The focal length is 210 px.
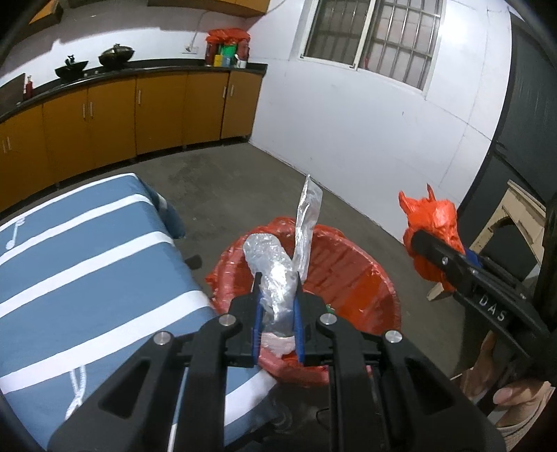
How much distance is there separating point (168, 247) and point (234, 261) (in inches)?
4.12

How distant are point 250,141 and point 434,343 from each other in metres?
2.284

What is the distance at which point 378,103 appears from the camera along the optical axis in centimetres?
111.3

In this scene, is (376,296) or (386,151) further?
(386,151)

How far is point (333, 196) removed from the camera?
1.592 m

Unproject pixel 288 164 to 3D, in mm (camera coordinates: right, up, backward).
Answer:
(98, 571, -1864)

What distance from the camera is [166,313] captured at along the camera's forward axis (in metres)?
0.213

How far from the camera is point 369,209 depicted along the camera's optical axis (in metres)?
1.444

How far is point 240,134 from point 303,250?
6.878ft

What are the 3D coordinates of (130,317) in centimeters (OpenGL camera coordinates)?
(-17.5, -10.6, -19.2)

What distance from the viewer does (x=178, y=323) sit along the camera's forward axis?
0.207 metres

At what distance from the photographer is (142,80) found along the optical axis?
1.003m

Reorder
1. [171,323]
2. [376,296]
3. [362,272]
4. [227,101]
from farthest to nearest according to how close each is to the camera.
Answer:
[227,101], [362,272], [376,296], [171,323]

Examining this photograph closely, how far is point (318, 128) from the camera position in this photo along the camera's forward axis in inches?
59.61

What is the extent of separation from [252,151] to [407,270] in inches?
65.43

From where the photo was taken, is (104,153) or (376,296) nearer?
(376,296)

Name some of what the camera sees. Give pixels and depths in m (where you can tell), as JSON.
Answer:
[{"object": "barred window", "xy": [369, 35]}, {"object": "crumpled clear plastic wrapper", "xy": [275, 275]}, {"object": "red plastic bag", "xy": [433, 223], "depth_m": 0.122}, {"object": "red-lined trash bin", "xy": [352, 275], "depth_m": 0.396}]

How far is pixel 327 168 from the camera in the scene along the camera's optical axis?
158.5 cm
